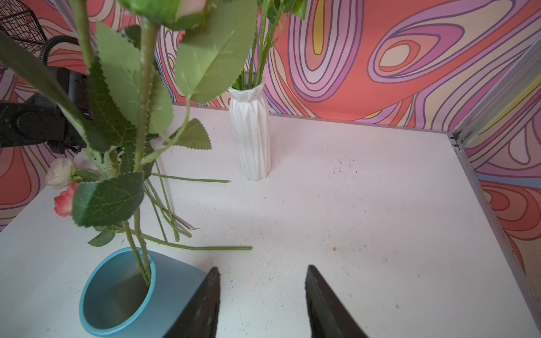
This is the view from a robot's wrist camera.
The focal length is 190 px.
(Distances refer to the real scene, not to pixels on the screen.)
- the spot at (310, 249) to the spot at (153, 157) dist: 37.2 centimeters.
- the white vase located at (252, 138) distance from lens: 40.0 centimeters.
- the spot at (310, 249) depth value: 39.9 centimeters.
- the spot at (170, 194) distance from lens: 50.2 centimeters.
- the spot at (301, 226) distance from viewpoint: 43.0 centimeters.
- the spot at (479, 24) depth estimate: 40.7 centimeters.
